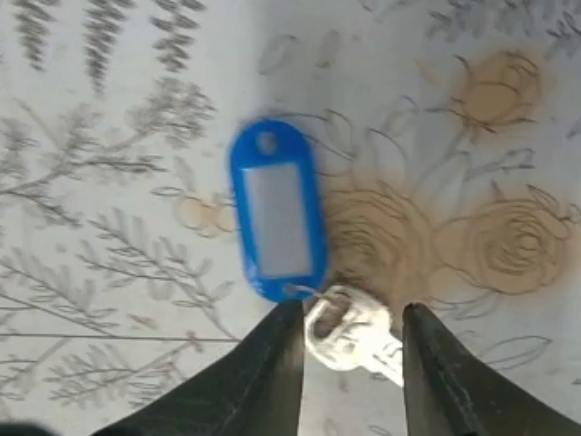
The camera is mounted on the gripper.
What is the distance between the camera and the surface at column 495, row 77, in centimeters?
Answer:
About 15.4 cm from the camera.
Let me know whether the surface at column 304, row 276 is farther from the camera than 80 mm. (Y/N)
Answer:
Y
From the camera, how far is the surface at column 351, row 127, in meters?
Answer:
Looks like 0.166 m.
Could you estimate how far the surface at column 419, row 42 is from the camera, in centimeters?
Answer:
15.6 cm from the camera.
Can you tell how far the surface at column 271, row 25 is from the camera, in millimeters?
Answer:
The camera is 164 mm from the surface at column 271, row 25.
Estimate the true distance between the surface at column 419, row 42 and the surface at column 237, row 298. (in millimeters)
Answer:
It comes to 85 mm.
